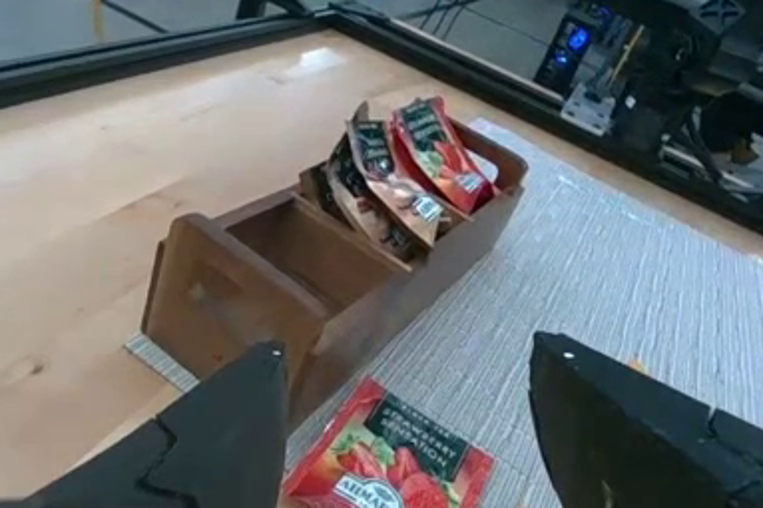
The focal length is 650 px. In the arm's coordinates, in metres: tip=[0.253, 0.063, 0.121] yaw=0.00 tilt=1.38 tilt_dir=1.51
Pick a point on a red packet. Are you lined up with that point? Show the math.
Red packet: at (387, 471)
Going straight down, the gripper lands: below the image
Error right in the image ~ 0.050 m
Error up in the image ~ 0.085 m
Image right, in the arm's axes = (cos(yaw), sin(yaw)) = (cos(0.00), sin(0.00)) = (1.000, 0.000)
Image up, in the arm's axes = (-sin(yaw), cos(yaw)) = (0.000, 1.000)
Move = error right * image right + error up * image up = 0.050 * (1.000, 0.000) + 0.085 * (0.000, 1.000) = (0.050, 0.085) m
Target = tip + move = (0.253, 0.063) + (0.050, 0.085) = (0.303, 0.148) m
Length of the move = sqrt(0.050**2 + 0.085**2) = 0.099 m
Lined up (within 0.02 m)? 0.099 >= 0.02, so no
